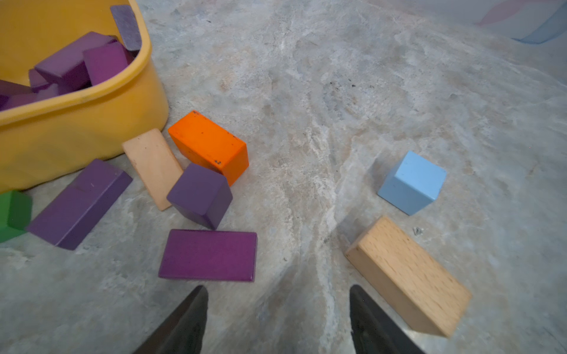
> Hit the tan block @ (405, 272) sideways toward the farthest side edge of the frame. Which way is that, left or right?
left
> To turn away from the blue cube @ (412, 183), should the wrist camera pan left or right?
left
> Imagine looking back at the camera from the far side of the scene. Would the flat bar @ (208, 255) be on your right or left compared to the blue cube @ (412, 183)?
right
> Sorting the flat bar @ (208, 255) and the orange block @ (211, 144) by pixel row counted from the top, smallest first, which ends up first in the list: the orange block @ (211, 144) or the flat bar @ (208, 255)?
the orange block
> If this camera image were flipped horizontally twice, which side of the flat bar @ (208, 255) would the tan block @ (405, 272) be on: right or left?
right
